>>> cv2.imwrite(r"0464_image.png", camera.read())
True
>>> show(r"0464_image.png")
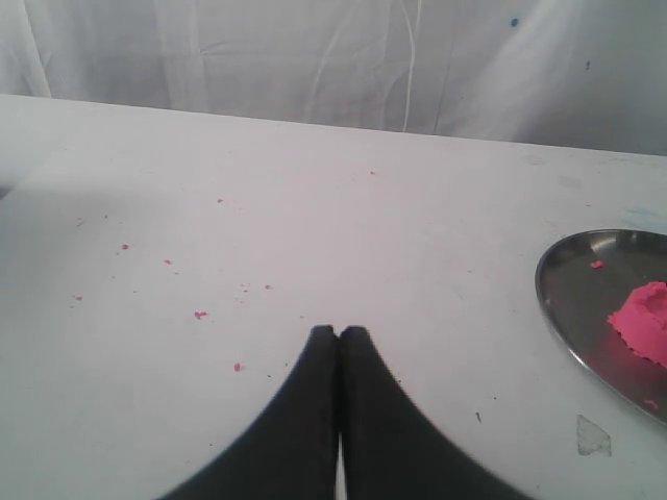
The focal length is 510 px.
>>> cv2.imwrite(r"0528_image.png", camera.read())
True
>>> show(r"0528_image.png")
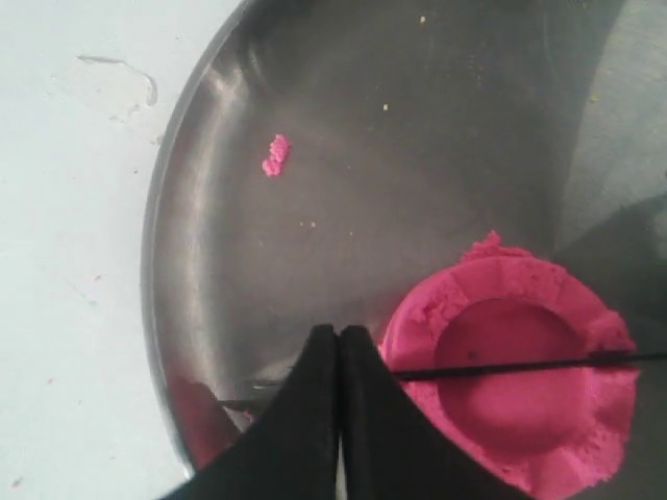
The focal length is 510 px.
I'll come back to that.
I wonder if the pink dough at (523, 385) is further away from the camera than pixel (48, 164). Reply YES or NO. NO
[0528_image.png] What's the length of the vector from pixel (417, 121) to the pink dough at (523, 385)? Approx. 9.6 centimetres
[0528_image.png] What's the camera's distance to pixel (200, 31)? Approx. 20.1 centimetres
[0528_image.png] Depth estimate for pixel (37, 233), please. Approx. 18.4 centimetres
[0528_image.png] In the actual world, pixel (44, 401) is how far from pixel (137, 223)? Approx. 6.6 centimetres
